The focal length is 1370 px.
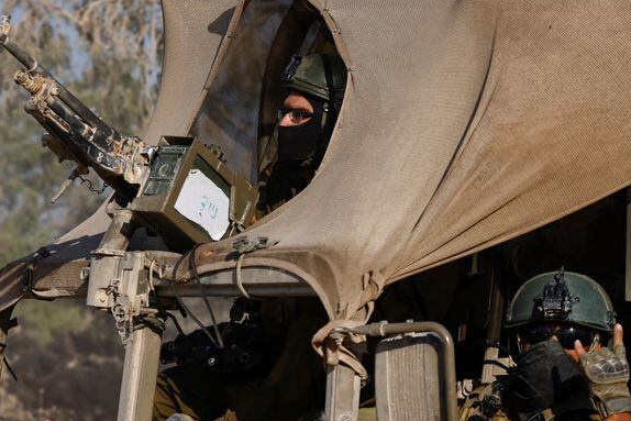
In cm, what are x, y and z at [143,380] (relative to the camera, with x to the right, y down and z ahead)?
(-67, 67, 540)

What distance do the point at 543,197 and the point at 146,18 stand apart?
1538 cm

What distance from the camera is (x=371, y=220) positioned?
4.79 meters

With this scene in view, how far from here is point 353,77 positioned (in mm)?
5596

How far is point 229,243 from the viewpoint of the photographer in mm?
5285

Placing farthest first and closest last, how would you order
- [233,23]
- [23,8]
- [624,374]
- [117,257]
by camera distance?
[23,8] → [233,23] → [117,257] → [624,374]

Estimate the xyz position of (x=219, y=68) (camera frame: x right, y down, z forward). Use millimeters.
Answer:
(-474, -699, 6752)

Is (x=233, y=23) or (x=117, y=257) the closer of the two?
(x=117, y=257)

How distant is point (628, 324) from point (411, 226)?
53.4 inches

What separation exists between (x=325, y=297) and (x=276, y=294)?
391mm

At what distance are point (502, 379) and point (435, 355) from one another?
4.31 feet

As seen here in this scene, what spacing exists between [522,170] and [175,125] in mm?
2446

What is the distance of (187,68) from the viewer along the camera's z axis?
711 centimetres

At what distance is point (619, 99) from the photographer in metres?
4.86

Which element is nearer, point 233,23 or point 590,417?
point 590,417

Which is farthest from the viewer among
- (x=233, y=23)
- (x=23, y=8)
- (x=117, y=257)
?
(x=23, y=8)

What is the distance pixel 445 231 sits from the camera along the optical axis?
4.77 metres

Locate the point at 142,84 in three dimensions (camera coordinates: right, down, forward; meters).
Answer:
(-2.50, -1.83, 19.83)

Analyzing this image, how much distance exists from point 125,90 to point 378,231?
53.1ft

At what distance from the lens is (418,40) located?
557cm

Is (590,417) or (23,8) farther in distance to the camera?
(23,8)

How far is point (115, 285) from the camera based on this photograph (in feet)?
18.0

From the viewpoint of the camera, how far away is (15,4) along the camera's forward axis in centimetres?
1988
